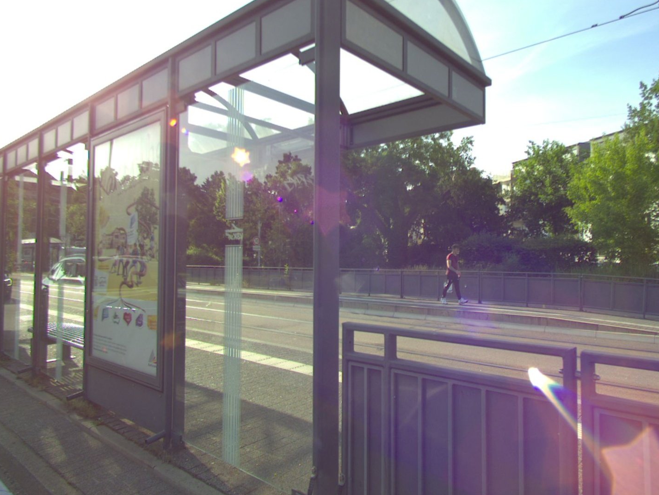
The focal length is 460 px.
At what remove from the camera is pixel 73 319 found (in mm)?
9879

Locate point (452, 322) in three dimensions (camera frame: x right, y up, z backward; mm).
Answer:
(3042, -1799, -11399)

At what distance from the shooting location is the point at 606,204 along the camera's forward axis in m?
21.3

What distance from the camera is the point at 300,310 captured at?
48.6 ft

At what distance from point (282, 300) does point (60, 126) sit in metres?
11.7

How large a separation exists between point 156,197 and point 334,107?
1.63 m

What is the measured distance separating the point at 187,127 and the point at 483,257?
2459 centimetres

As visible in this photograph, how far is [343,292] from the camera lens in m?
17.6

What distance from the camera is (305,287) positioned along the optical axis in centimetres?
1908

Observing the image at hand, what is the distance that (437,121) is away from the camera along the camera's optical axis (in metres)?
3.72

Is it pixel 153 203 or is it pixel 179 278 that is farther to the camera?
pixel 153 203

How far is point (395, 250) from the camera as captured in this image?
3252 centimetres

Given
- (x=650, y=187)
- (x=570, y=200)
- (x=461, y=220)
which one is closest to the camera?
(x=650, y=187)

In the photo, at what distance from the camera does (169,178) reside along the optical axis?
9.87ft

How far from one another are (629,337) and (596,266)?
51.6ft

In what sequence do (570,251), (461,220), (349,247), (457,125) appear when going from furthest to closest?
(349,247) > (461,220) > (570,251) > (457,125)

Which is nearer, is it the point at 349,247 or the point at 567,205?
the point at 567,205

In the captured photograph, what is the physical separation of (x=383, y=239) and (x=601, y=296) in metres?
21.6

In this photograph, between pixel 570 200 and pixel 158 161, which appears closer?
pixel 158 161

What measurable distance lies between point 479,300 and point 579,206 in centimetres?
1482

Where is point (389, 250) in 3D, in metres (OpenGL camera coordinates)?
(4.26, -0.21, -32.66)

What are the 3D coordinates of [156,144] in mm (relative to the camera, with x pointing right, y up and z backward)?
(-1180, 686, -3183)

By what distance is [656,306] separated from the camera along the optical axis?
10864mm
